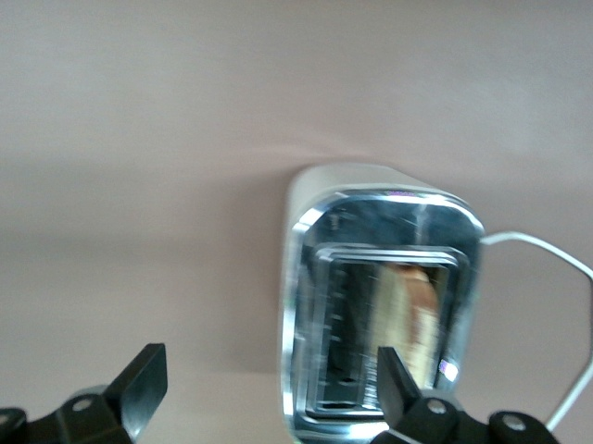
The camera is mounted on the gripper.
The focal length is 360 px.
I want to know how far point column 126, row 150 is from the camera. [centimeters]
41.2 cm
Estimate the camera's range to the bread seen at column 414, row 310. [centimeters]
26.9 cm
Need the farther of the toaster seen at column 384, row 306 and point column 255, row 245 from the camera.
point column 255, row 245
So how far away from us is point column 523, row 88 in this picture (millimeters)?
416 mm
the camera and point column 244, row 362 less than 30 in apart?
yes
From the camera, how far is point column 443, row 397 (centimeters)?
11.2 cm
